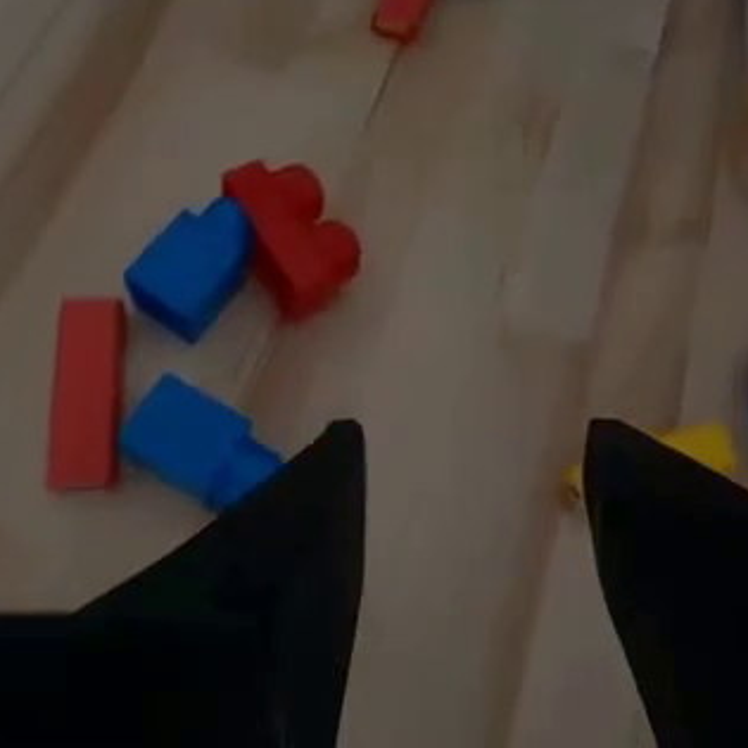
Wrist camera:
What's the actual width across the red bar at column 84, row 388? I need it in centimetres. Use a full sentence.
The true width of the red bar at column 84, row 388 is 2.6 centimetres.
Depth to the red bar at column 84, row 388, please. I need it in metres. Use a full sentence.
From where the picture was taken, the red bar at column 84, row 388 is about 0.297 metres away.
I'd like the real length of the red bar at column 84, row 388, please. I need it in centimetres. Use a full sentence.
The true length of the red bar at column 84, row 388, not its pixel size, is 7.7 centimetres.
